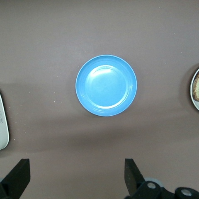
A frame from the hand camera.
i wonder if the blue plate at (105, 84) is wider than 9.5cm yes
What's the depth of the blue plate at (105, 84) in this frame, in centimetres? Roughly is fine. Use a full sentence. Relative to the camera, the blue plate at (105, 84) sits at a depth of 53cm.
